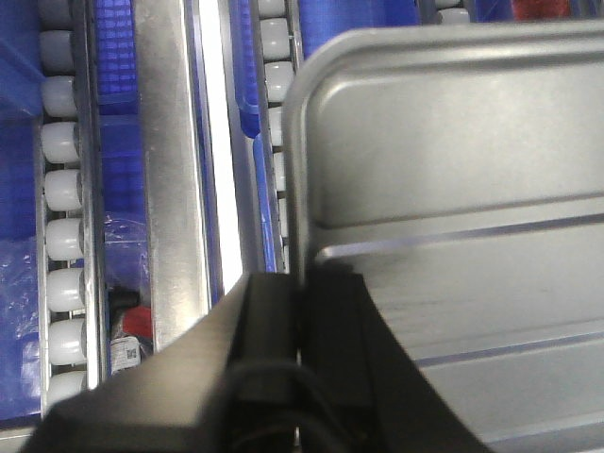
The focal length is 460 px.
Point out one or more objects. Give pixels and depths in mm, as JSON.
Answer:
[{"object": "tray", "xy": [453, 189], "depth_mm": 127}]

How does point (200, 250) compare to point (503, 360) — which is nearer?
point (503, 360)

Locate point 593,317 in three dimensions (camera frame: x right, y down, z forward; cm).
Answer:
(9.4, 3.5, 14.6)

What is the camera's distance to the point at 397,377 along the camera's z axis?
0.076m

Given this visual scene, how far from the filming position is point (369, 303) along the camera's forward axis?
10.1cm

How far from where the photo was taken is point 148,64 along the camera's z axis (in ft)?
0.958

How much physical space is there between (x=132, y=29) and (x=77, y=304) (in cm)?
18.7

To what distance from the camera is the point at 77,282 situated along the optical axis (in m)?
0.322

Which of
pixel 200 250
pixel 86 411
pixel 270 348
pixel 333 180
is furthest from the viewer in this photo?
pixel 200 250

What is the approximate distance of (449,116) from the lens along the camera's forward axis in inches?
4.84

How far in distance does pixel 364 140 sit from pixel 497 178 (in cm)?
4.0

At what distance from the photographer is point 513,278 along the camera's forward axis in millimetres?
139

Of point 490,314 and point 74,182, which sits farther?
point 74,182

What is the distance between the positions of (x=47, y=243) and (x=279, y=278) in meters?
0.278

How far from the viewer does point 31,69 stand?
0.332 m

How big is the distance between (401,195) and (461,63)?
36 millimetres

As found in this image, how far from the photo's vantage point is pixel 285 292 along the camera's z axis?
0.348 feet

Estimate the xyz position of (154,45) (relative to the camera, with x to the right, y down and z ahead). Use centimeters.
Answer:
(-8.6, -10.1, 29.5)
